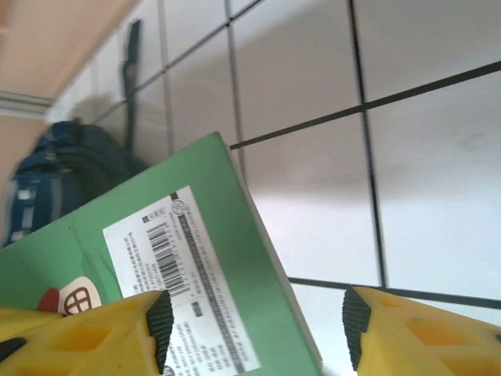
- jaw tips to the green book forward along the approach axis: 0.021 m
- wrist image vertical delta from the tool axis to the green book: up by 0.013 m
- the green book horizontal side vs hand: left
